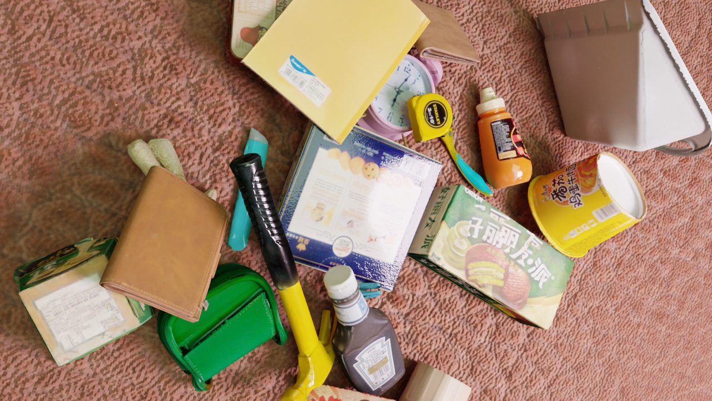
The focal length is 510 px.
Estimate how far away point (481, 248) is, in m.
0.704
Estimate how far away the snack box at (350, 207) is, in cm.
64.6
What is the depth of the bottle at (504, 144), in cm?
74.9
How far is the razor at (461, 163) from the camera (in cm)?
74.0
